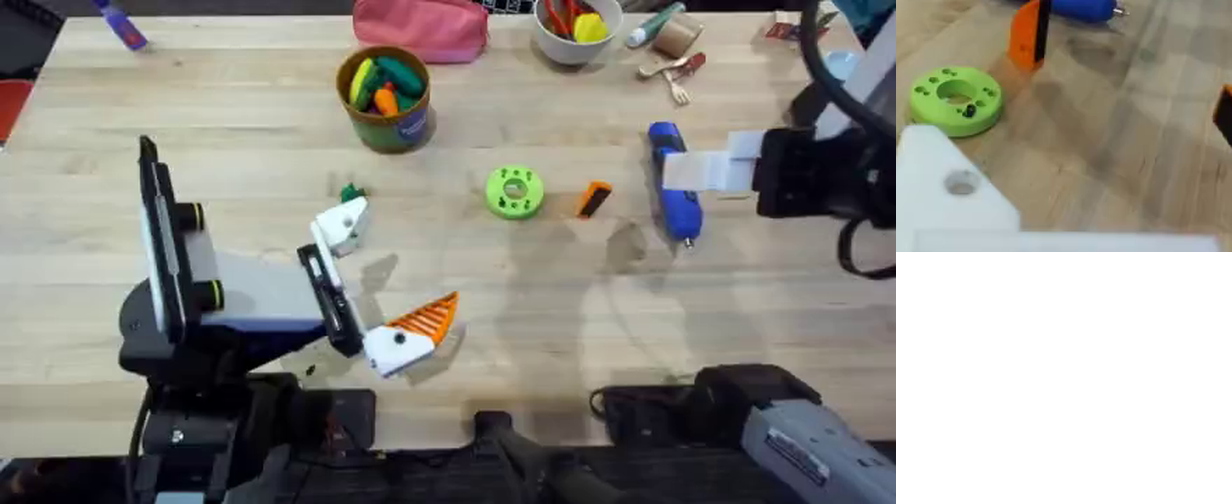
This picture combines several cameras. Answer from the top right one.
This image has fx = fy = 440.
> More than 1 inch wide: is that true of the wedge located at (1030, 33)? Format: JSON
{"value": true}
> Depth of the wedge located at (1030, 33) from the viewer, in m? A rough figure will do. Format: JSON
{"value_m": 0.47}
